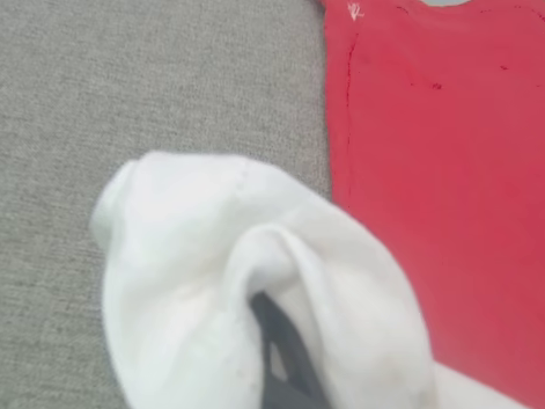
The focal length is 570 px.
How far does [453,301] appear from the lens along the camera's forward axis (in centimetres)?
16.9

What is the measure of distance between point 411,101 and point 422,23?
9.2cm

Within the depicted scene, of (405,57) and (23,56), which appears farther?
(405,57)

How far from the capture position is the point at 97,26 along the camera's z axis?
239 mm

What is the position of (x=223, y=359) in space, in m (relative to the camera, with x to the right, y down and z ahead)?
(-0.006, 0.019, 0.070)

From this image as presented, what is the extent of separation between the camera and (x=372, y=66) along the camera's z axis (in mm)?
266

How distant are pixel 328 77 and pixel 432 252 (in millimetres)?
99

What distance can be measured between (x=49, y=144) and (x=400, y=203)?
0.117m

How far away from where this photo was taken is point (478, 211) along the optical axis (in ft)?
0.670

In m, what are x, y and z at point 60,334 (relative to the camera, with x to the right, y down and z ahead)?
(-0.052, 0.031, 0.135)

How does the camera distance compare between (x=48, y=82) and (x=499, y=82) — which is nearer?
(x=48, y=82)

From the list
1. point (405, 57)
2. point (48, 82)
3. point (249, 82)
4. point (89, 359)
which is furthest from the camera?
point (405, 57)

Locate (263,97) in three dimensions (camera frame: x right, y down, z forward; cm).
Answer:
(-0.4, -4.1, 22.5)

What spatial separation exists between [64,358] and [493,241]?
14.2 cm

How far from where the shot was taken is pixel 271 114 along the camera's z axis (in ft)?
0.714

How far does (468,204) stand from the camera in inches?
8.10

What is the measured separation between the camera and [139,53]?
229 millimetres

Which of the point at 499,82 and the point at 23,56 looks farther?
the point at 499,82

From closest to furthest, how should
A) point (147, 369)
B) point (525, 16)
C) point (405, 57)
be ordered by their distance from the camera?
point (147, 369), point (405, 57), point (525, 16)

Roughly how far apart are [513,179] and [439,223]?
2.03 inches

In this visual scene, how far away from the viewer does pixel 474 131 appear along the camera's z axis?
0.244 metres

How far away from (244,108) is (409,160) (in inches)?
2.54

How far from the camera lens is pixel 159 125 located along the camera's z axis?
0.652ft
